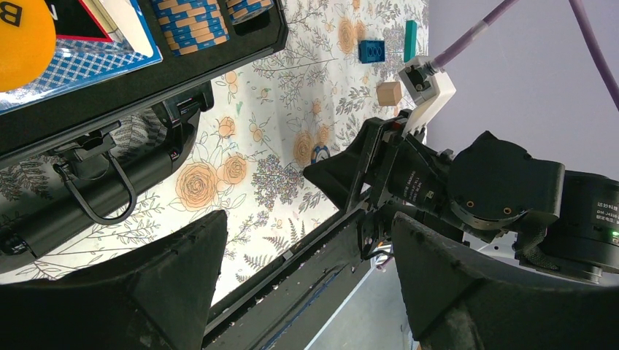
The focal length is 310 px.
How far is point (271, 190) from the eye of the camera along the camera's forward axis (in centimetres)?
33.5

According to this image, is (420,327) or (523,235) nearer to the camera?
(420,327)

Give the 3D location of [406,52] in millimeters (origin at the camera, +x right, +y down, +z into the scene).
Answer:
(180, -239, 591)

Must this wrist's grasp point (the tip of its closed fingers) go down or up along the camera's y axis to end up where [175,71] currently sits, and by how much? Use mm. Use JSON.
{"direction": "up", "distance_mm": 79}

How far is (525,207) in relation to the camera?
0.655 feet

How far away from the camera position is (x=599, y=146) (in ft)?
2.03

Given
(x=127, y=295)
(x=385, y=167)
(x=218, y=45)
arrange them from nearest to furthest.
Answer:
1. (x=127, y=295)
2. (x=218, y=45)
3. (x=385, y=167)

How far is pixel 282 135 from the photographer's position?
33.8cm

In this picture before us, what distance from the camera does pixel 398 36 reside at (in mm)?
562

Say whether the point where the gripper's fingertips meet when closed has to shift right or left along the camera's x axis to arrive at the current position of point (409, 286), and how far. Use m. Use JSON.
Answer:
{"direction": "right", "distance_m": 0.039}

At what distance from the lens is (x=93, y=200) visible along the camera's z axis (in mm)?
177

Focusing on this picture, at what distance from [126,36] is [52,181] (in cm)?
10.1

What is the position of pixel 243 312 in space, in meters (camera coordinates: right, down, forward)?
(-0.069, 0.138, 0.321)

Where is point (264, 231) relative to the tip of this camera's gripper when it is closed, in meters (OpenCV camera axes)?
(-0.047, 0.038, 0.183)

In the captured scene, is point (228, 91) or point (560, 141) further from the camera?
point (560, 141)

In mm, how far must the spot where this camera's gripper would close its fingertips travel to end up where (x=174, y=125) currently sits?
102

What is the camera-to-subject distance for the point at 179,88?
18.0cm

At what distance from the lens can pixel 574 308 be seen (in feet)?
0.15

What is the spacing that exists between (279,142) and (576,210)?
0.878 ft

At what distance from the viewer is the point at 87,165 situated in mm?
163

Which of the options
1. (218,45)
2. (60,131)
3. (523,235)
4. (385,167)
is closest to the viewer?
(60,131)

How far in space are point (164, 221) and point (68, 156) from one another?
0.09m

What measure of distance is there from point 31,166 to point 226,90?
0.15 m

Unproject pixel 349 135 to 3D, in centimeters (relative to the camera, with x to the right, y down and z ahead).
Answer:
(5.6, -6.3, 45.7)

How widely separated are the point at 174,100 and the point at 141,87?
0.02m

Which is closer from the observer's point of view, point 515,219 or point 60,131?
point 60,131

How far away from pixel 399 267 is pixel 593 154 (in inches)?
29.07
